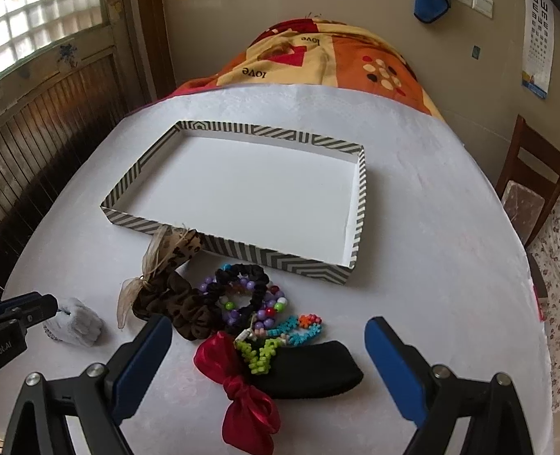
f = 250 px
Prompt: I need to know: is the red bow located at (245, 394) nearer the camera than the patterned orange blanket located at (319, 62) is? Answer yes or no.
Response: yes

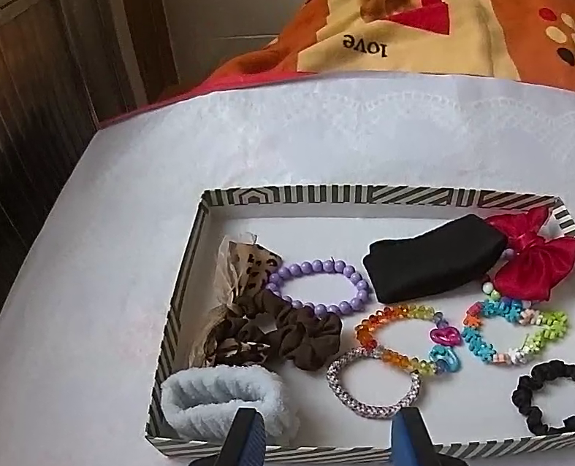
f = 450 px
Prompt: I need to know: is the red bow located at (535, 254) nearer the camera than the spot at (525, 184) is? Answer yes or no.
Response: yes

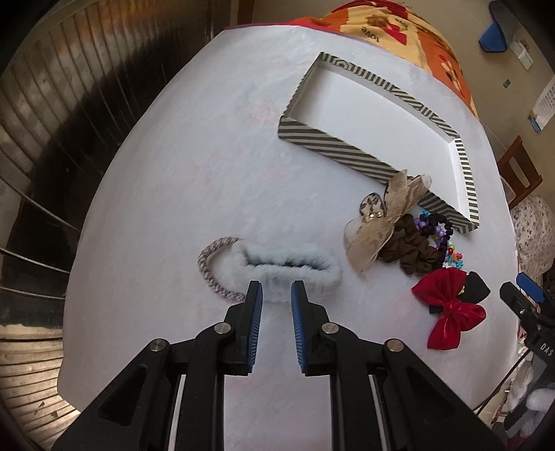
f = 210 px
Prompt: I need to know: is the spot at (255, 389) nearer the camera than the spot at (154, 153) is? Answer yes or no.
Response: yes

